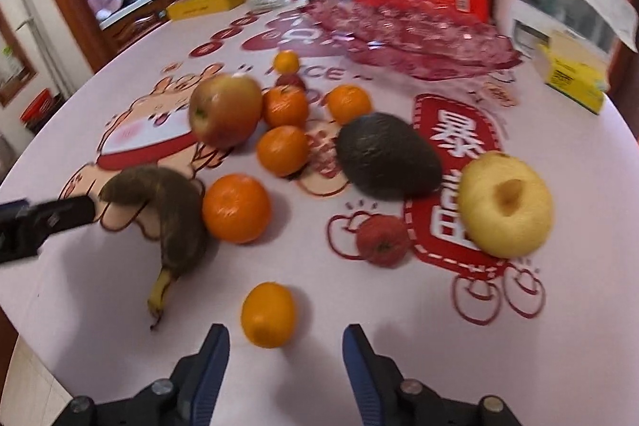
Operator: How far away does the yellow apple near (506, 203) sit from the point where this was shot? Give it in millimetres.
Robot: 136 millimetres
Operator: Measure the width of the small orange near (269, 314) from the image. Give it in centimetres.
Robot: 3.1 centimetres
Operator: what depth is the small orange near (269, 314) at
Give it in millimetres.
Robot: 149 millimetres
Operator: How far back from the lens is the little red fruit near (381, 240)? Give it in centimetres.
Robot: 15.7 centimetres
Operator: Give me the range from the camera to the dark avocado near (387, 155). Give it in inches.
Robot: 6.5 inches
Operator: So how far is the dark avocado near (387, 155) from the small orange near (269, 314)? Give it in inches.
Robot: 4.7 inches
